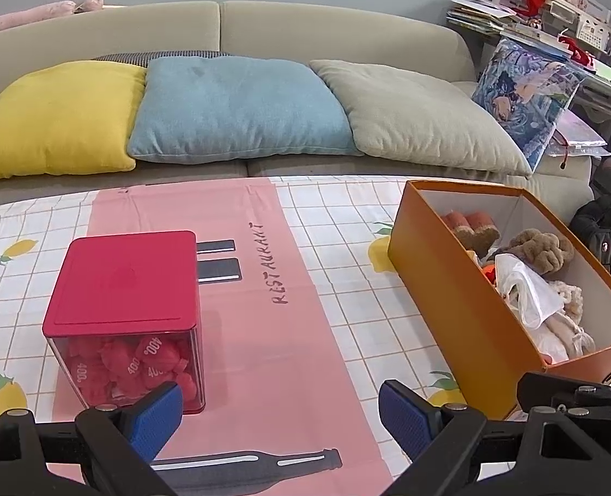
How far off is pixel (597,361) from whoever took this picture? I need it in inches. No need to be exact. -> Around 12in.
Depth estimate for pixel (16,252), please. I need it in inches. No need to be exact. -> Around 19in.
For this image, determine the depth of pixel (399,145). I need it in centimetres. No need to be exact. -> Around 75cm.
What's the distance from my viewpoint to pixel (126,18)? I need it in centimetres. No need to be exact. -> Around 110cm.
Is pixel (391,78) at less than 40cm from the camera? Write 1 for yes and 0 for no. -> 0
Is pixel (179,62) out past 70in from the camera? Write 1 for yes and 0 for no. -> 0
